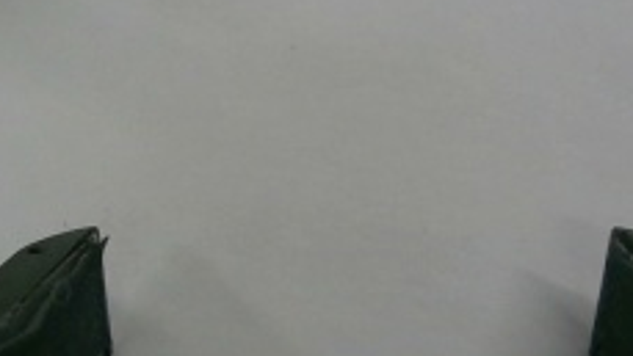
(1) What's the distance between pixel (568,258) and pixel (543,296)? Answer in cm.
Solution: 1.0
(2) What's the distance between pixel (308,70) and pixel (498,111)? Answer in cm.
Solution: 4.2
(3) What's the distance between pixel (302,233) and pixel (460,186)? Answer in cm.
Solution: 3.3
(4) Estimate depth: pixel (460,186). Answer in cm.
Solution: 12.0
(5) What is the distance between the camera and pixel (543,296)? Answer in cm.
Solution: 10.8
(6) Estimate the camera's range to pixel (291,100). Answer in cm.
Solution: 13.1
